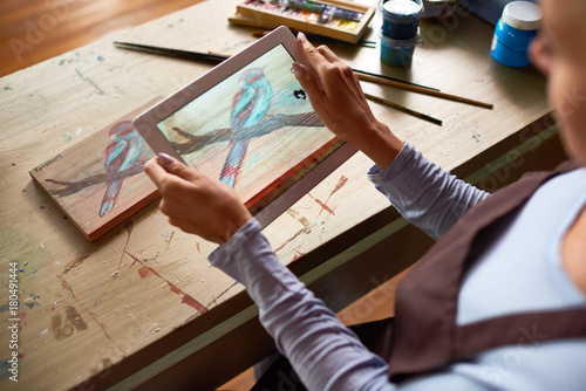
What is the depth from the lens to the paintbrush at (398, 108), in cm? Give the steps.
Opposite edges: (364, 95), (442, 123)
Actual size parallel to the image plane ~ 17.4 cm
Size in the image = sqrt((442 - 364)**2 + (123 - 95)**2) = 83 px
Focal length ~ 490 px
Depth = focal length * actual size / size in the image = 490 * 17.4 / 83 = 102.7 cm
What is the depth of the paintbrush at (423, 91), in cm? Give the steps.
Opposite edges: (356, 75), (493, 106)
Actual size parallel to the image plane ~ 30.6 cm
Size in the image = sqrt((493 - 356)**2 + (106 - 75)**2) = 140 px
Depth = focal length * actual size / size in the image = 490 * 30.6 / 140 = 107.1 cm
